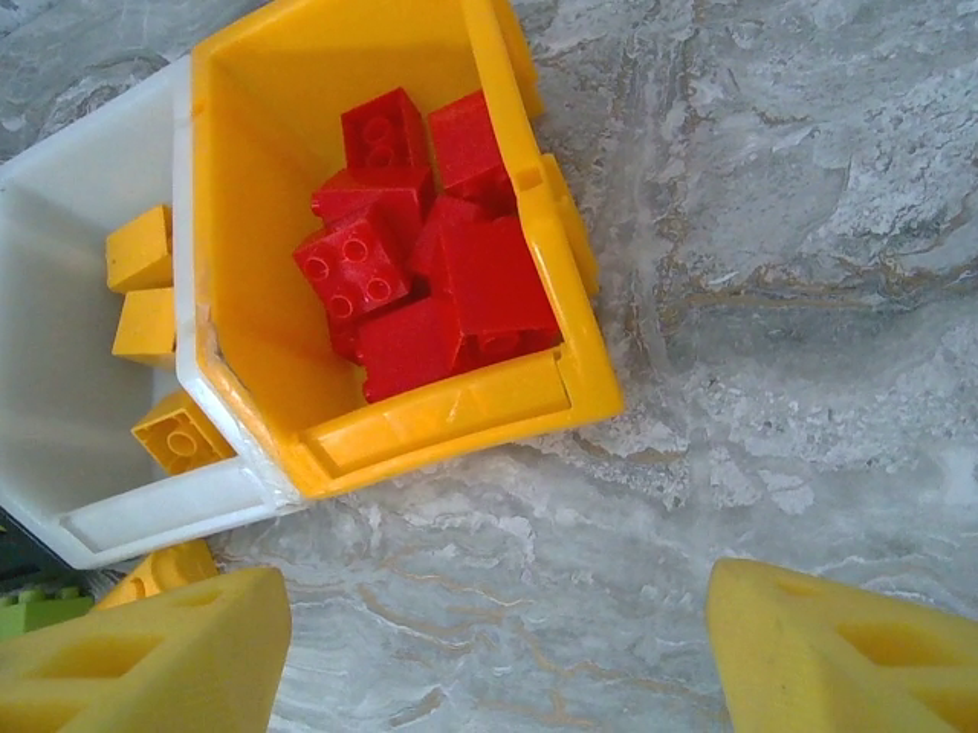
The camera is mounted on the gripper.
Question: Please estimate how far the bin at (x=68, y=351) lies ahead of the gripper tips along its pointing axis. Give it in centimetres. Number only.
Answer: 17.7

Question: Would you need to slide right to line up with the bin at (x=68, y=351)? Yes or no?
Answer: no

